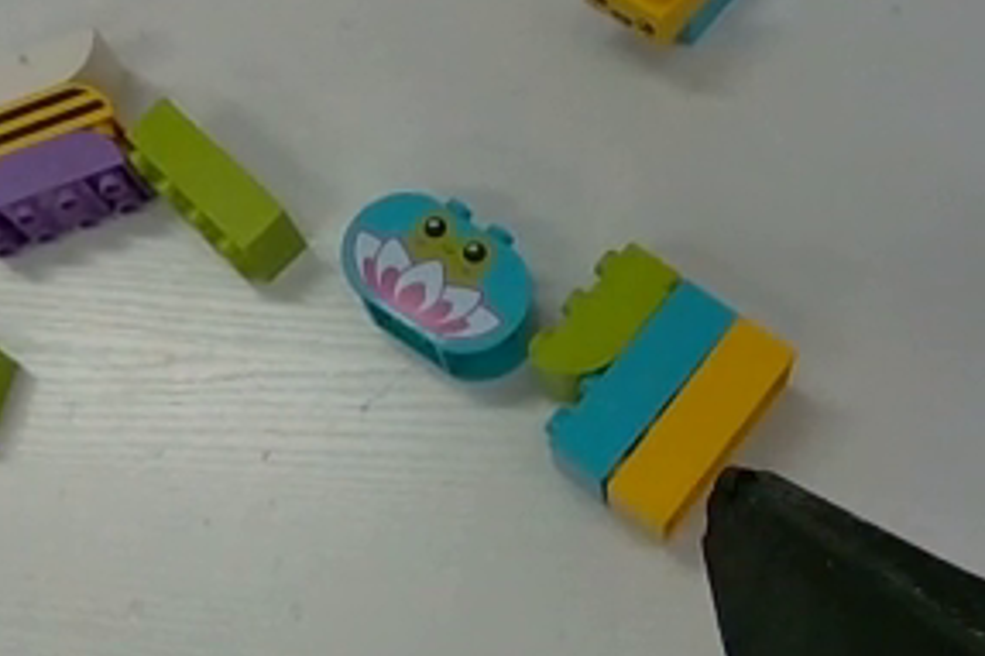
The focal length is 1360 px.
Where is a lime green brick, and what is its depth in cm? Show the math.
Location: (180, 159)
Edge pixels: (139, 121), (287, 264)
Apparent span = sqrt((287 - 139)**2 + (264 - 121)**2) = 206 px
Actual span ~ 6.9 cm
Distance = focal length * actual span / apparent span = 1360 * 6.9 / 206 = 45.6 cm
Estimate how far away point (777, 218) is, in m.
0.422
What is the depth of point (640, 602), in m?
0.394
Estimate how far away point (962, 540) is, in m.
0.379
